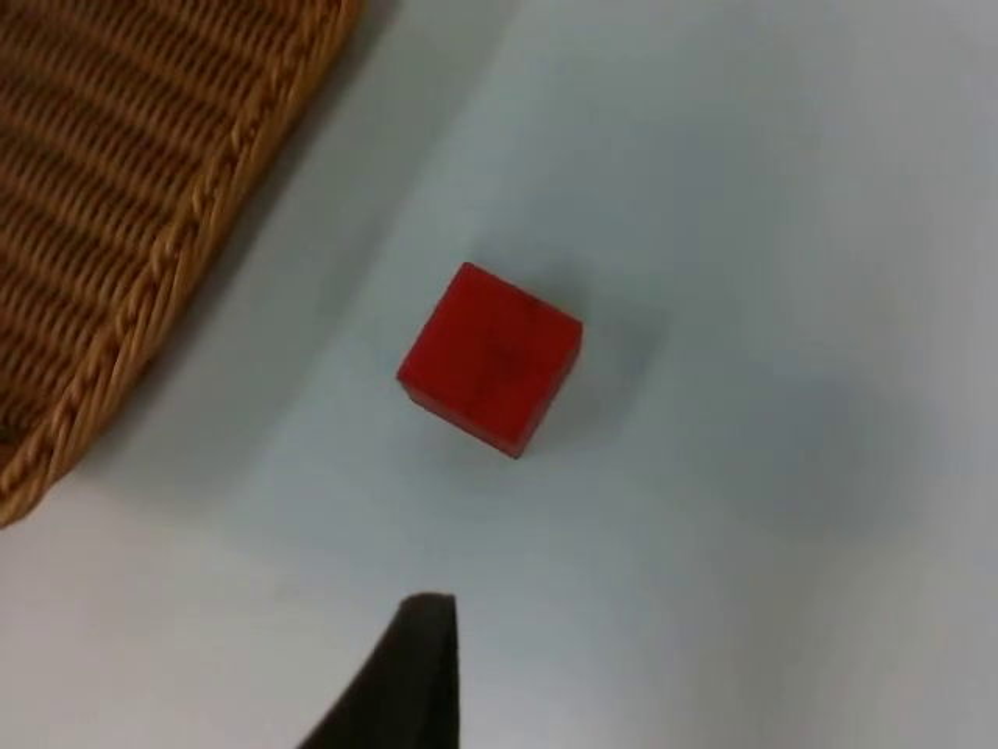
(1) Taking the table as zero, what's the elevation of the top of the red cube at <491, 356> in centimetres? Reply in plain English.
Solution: Its top is 4.9 centimetres up.
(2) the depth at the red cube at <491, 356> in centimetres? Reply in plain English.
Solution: Close to 33.0 centimetres.
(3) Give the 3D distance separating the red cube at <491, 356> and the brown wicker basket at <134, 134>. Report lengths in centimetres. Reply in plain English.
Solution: Around 18.8 centimetres, point to point.
